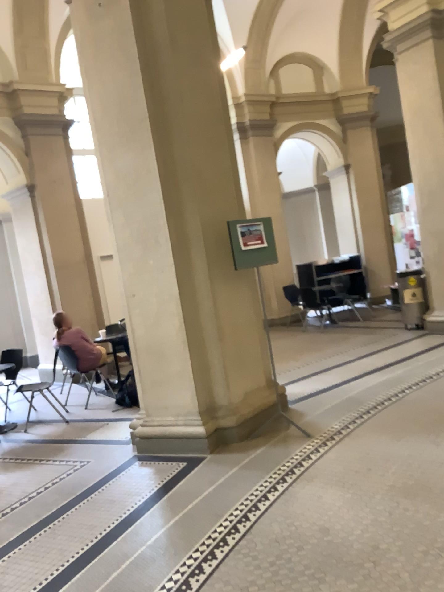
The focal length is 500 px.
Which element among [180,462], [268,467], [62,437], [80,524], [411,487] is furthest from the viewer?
[62,437]

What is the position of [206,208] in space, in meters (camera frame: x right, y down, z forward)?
(-0.14, -0.73, 4.19)

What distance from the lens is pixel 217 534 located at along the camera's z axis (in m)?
2.75

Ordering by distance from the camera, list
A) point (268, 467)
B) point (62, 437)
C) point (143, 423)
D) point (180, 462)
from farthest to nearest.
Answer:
point (62, 437)
point (143, 423)
point (180, 462)
point (268, 467)

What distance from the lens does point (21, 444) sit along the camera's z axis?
4.82m

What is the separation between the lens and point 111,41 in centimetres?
395

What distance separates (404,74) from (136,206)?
2567 millimetres

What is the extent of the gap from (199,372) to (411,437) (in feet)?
5.64

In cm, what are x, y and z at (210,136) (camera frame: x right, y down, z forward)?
(-11, -137, 431)

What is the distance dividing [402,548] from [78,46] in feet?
14.1

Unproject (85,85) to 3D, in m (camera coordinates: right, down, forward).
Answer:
(-1.17, -1.78, 4.23)

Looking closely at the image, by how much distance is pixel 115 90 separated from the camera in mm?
3992

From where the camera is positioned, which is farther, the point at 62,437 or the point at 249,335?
the point at 62,437

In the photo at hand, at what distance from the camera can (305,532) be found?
2.65 metres

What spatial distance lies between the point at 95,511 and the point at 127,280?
1815mm

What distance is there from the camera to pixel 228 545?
2627 mm

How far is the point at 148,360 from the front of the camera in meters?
4.19

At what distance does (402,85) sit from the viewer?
6.43ft

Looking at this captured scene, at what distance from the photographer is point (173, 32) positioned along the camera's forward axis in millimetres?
4070

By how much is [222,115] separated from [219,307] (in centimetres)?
172

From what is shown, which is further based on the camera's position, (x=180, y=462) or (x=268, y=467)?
(x=180, y=462)

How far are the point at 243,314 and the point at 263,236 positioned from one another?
72 centimetres

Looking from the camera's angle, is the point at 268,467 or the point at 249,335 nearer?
the point at 268,467
